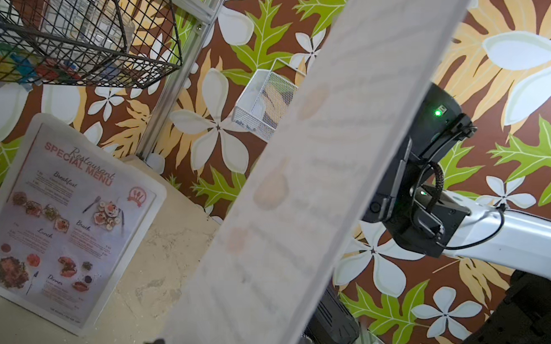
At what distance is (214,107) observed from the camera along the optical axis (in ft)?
2.48

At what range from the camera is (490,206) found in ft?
1.11

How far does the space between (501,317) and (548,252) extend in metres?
0.15

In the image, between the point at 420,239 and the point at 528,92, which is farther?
the point at 528,92

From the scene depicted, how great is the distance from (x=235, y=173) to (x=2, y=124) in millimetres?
514

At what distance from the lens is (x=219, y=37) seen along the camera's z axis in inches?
28.17

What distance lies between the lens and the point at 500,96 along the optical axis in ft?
2.12

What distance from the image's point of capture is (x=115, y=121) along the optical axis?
61.4cm

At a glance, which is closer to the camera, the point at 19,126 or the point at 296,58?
the point at 19,126

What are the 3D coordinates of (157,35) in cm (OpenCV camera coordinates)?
(-25.0, -26.6, 58.0)

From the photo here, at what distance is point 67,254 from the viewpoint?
0.31 m

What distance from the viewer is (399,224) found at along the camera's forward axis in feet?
1.01

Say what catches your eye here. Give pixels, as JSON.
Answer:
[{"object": "sheet", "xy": [313, 188]}]

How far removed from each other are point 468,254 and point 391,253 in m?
0.45

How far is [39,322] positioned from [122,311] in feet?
0.35

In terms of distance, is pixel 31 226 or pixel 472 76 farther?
pixel 472 76

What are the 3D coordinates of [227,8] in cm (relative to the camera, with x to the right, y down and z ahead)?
(-12.3, -36.8, 69.8)

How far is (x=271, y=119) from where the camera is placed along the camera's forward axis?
73.4 centimetres
